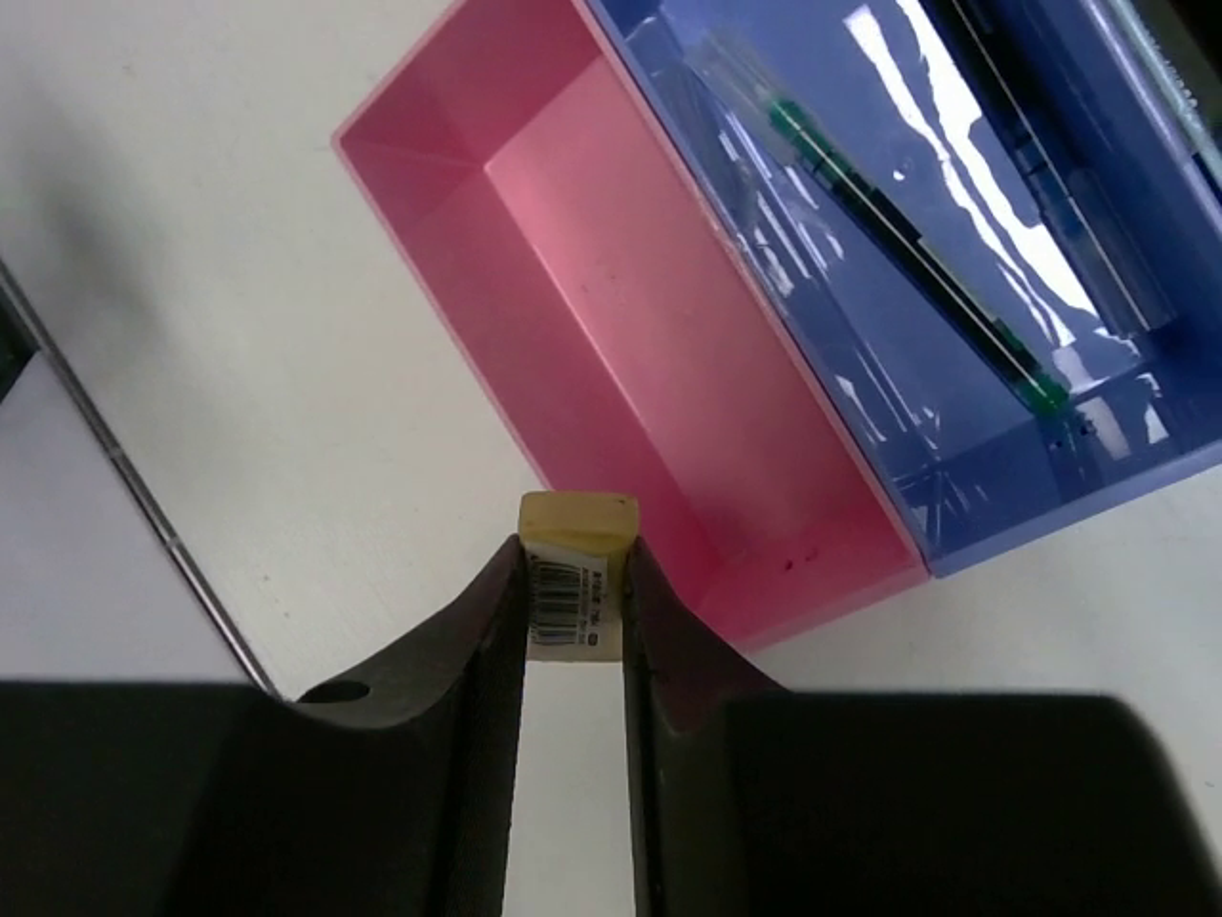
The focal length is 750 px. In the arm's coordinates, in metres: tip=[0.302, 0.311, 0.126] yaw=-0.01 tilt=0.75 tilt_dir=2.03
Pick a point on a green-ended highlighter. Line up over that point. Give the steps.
Green-ended highlighter: pixel (722, 62)
Where the gripper would land: (721, 452)
Gap right in the image ≈ -0.001 m
Gap up in the image ≈ 0.115 m
Image right, in the arm's axes = (cos(yaw), sin(yaw)) = (cos(-0.01), sin(-0.01)) = (1.000, -0.010)
Image up, in the arm's axes = (-sin(yaw), cos(yaw)) = (0.010, 1.000)
Move = gap right × image right + gap up × image up = -0.001 × (1.000, -0.010) + 0.115 × (0.010, 1.000) = (0.000, 0.115) m
Goal = tip + move = (0.302, 0.311) + (0.000, 0.115) = (0.302, 0.426) m
Length of the move = √(0.000² + 0.115²) = 0.115 m
Lined up before the move (within 0.02 m)? 0.115 ≥ 0.02, so no
